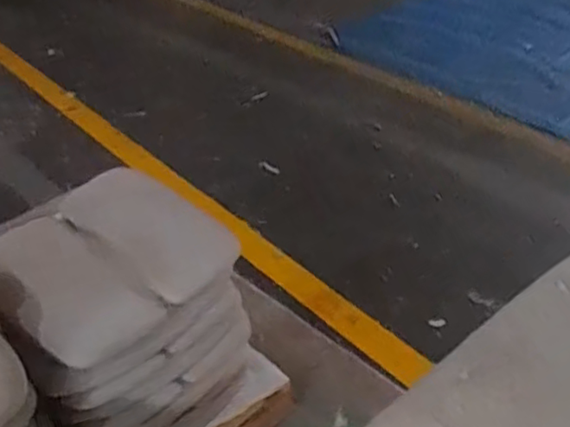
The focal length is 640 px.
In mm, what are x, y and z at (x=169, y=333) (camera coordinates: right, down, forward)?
(-219, 226, 1201)

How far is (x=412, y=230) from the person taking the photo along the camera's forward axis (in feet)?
8.102

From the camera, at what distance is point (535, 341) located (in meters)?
0.781

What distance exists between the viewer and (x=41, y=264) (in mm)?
1291

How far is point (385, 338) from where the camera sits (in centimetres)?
182.2

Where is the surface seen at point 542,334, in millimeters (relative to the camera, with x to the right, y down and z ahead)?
(314, 148, 789)

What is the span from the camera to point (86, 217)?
1412 mm

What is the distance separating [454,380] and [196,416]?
869mm

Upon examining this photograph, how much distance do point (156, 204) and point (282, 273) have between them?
0.671 m

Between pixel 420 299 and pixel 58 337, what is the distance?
5.297ft

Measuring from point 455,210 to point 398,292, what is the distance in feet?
1.244

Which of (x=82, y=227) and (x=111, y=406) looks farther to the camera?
(x=82, y=227)

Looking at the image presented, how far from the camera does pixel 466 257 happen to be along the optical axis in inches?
97.87

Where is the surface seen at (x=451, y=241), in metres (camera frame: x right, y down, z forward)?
(0.632, 0.107, 2.458)

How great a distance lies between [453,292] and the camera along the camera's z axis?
8.197 feet

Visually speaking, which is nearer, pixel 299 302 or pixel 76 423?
pixel 76 423

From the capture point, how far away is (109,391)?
1183 millimetres

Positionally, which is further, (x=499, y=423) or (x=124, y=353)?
(x=124, y=353)

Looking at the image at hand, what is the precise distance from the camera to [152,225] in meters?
1.359

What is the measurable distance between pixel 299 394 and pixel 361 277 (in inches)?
32.49

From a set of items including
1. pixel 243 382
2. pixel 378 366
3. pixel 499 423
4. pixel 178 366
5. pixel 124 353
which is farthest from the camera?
pixel 378 366

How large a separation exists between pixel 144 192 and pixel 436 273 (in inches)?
56.32

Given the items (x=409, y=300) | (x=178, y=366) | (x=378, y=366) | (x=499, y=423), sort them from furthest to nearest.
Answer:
(x=409, y=300)
(x=378, y=366)
(x=178, y=366)
(x=499, y=423)
